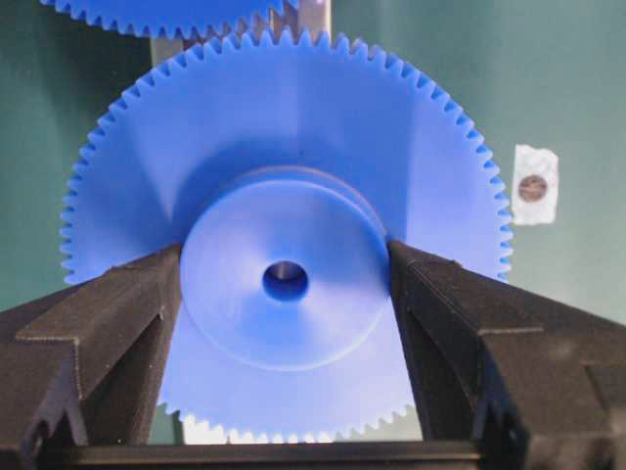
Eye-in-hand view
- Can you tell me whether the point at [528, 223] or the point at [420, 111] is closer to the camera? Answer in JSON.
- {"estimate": "point at [420, 111]"}
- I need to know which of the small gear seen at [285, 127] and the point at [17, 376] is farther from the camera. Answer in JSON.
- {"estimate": "small gear seen at [285, 127]"}
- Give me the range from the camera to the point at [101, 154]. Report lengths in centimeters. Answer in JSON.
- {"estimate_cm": 16.1}
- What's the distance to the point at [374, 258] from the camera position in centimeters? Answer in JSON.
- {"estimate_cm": 15.7}
